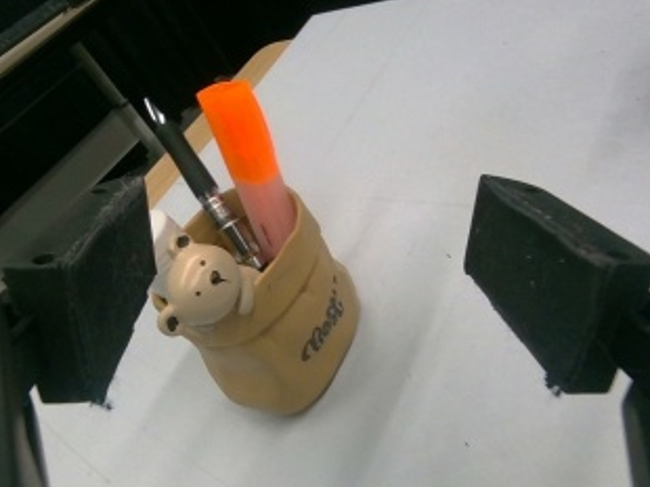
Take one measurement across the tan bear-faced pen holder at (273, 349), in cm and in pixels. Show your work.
Actual size ≈ 7.6 cm
Edge pixels: (216, 380), (338, 262)
Size in the image = √((338 - 216)² + (380 - 262)²) = 170 px
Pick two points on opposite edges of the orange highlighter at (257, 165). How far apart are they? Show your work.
Actual size ≈ 2.0 cm
Edge pixels: (232, 176), (275, 158)
Size in the image = √((275 - 232)² + (176 - 158)²) = 47 px
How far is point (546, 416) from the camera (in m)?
0.168
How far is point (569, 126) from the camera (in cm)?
25.7
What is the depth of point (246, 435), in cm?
21.8
